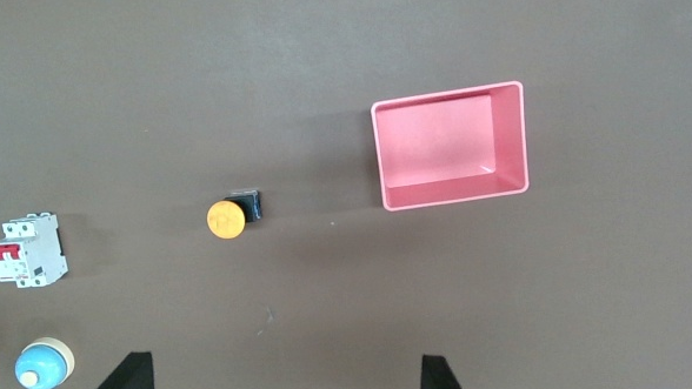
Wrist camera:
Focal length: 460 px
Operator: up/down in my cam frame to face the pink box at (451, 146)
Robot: up
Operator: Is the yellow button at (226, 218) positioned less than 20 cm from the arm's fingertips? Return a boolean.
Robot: false
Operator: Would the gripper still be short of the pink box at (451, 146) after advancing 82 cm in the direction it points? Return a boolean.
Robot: false
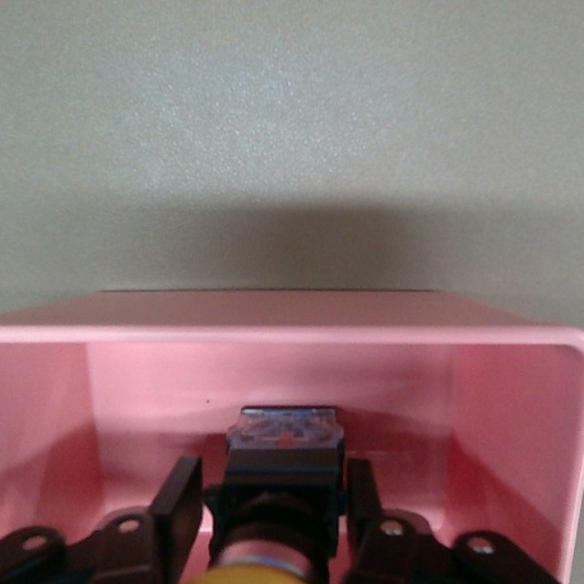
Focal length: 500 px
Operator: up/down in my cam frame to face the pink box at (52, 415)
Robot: up
